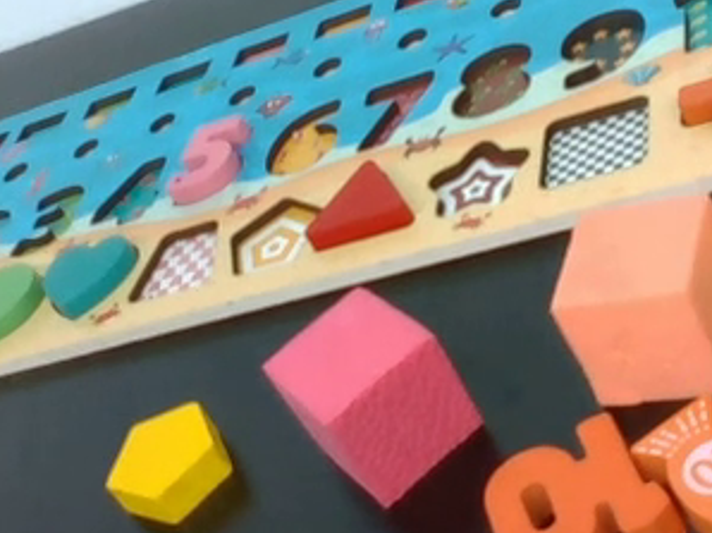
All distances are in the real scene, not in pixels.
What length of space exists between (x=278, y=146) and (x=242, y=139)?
1.6 centimetres

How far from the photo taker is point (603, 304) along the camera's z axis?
0.293 meters

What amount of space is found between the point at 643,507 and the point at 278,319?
0.142 metres

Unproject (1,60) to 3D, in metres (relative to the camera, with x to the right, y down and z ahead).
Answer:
(-0.152, -0.088, 0.618)

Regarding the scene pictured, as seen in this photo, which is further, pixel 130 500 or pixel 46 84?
pixel 46 84

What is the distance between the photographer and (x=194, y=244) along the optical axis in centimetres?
43.2

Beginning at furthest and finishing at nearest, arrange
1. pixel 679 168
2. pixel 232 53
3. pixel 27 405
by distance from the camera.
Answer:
pixel 232 53 → pixel 27 405 → pixel 679 168

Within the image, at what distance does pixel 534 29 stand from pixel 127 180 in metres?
0.145

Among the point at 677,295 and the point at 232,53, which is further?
the point at 232,53

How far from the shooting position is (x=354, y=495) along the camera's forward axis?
1.092 feet

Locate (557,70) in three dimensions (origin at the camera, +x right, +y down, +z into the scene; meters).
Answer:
(0.057, -0.055, 0.404)

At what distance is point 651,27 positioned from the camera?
0.398m

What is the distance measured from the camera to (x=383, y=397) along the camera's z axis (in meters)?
0.312

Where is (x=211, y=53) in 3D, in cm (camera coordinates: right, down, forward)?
(-5.2, -7.7, 52.1)

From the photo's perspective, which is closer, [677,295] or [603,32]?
[677,295]

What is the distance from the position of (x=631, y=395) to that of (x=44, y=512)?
16.2cm

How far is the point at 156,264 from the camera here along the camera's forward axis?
0.435m

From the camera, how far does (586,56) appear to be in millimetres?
406

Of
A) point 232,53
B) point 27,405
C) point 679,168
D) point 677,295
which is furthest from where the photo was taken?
point 232,53

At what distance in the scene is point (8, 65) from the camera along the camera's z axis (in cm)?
61.3

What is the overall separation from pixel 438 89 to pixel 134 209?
0.353ft

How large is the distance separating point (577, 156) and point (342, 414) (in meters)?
0.111

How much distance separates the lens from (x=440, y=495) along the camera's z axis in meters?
0.320
